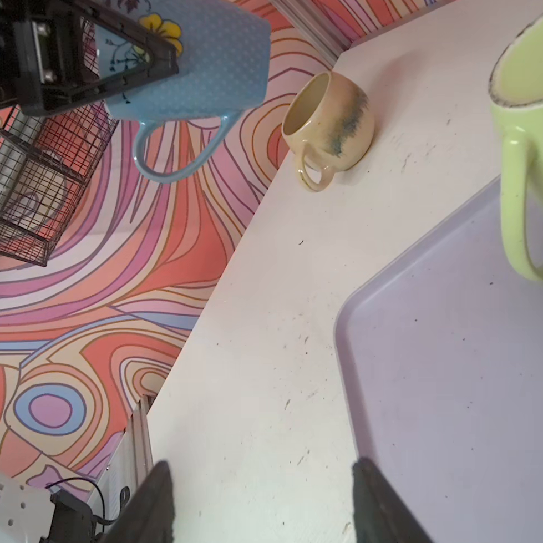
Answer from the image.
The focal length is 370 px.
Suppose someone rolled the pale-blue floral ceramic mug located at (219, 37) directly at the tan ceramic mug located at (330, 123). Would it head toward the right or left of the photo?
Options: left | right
right
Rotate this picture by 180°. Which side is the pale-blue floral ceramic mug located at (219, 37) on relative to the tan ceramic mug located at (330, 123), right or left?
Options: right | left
right
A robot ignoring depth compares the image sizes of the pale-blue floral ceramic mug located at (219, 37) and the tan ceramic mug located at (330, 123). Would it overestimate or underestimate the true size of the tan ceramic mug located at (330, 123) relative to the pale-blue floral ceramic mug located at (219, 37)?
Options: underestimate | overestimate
underestimate
